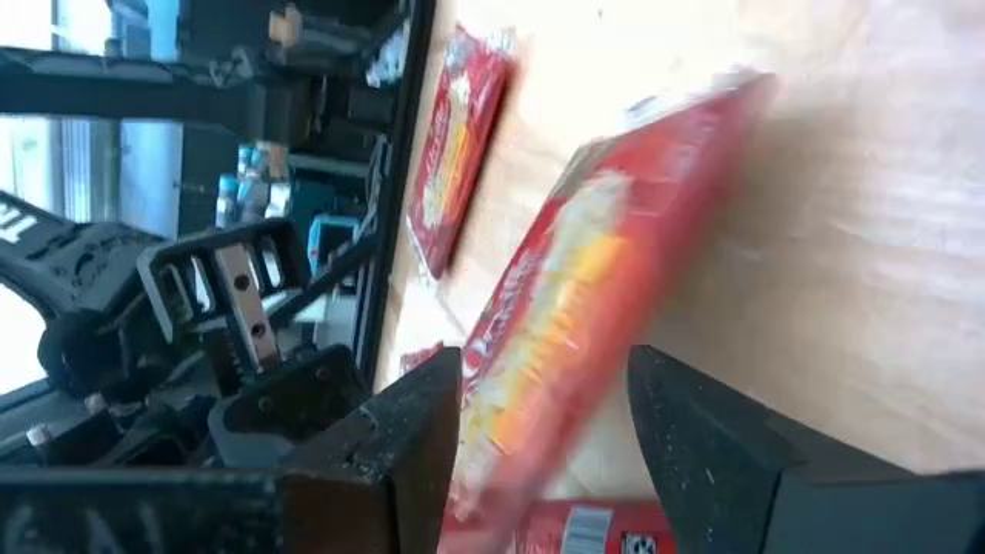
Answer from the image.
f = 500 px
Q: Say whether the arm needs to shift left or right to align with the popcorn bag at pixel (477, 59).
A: Left
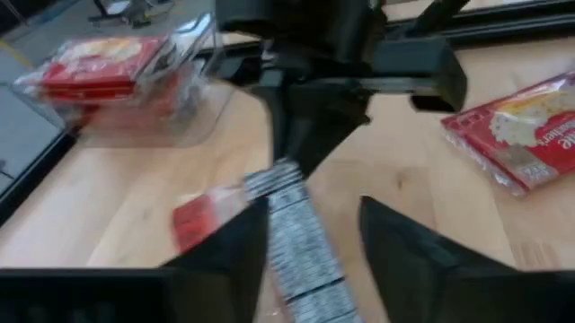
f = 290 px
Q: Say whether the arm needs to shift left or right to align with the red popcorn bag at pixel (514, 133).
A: Right
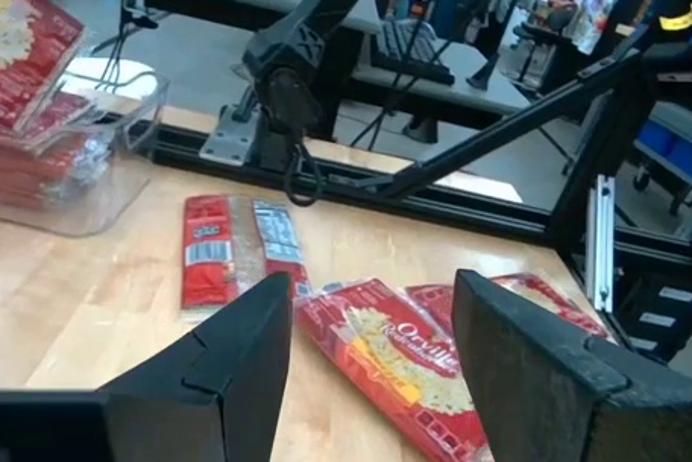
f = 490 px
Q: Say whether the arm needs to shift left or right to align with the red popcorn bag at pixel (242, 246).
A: Left
